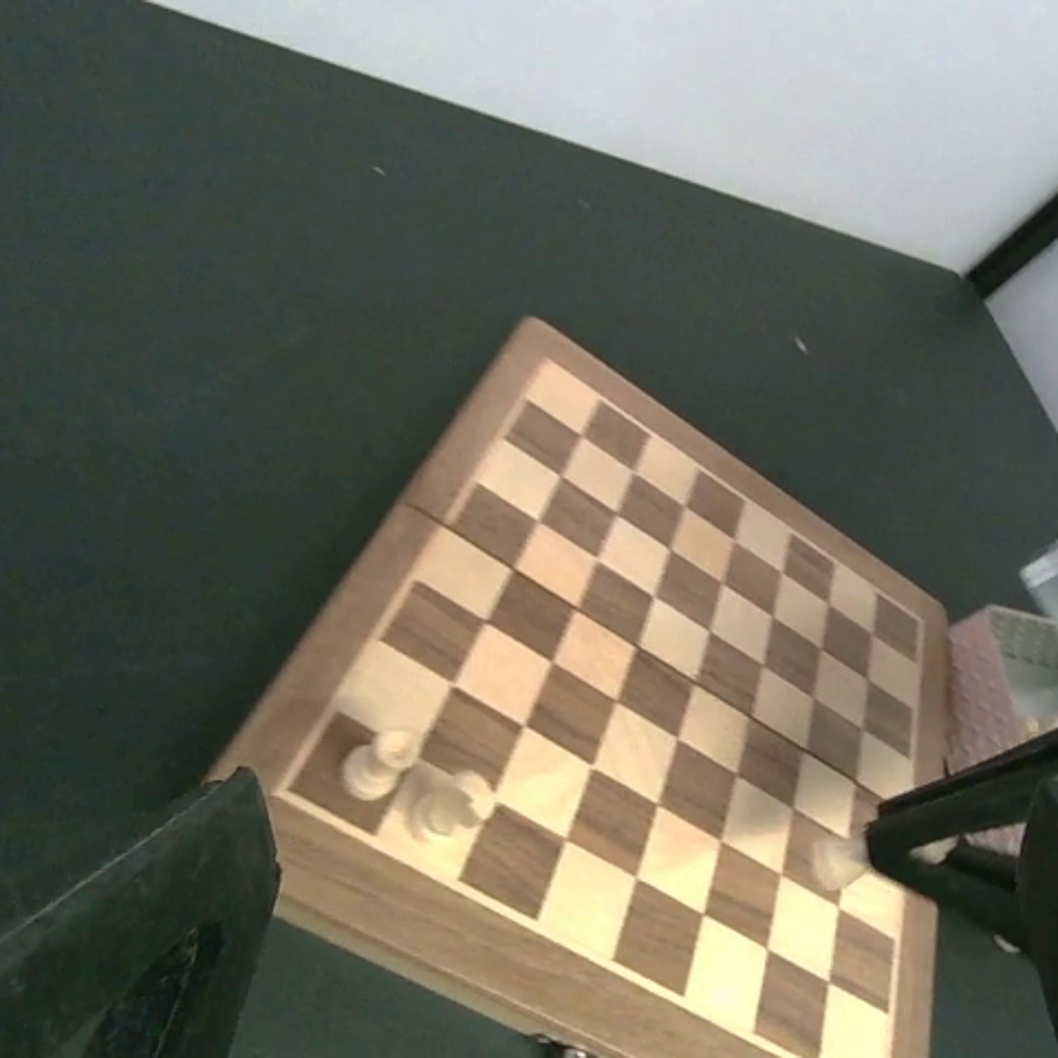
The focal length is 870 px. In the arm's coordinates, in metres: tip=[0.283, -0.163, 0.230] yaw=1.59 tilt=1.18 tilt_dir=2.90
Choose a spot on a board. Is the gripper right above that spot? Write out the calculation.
Board: at (688, 684)
Where the gripper would land: (248, 1047)
Error right in the picture ≈ 0.135 m
Error up in the picture ≈ 0.141 m
Picture right, in the arm's axes = (cos(yaw), sin(yaw)) = (cos(1.59), sin(1.59)) = (-0.019, 1.000)
Picture up, in the arm's axes = (-sin(yaw), cos(yaw)) = (-1.000, -0.019)
Move = error right × picture right + error up × picture up = 0.135 × (-0.019, 1.000) + 0.141 × (-1.000, -0.019) = (-0.144, 0.132) m
Target = tip + move = (0.283, -0.163) + (-0.144, 0.132) = (0.139, -0.031) m
Length of the move = √((-0.144)² + 0.132²) = 0.195 m
Lined up (within 0.02 m)? 0.195 ≥ 0.02, so no
